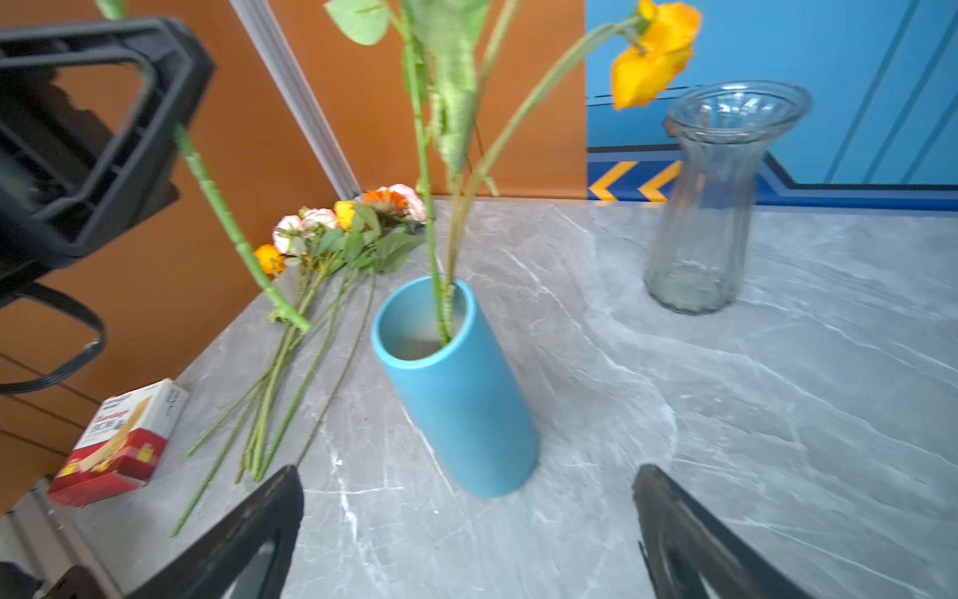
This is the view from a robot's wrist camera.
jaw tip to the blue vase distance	4.5 in.
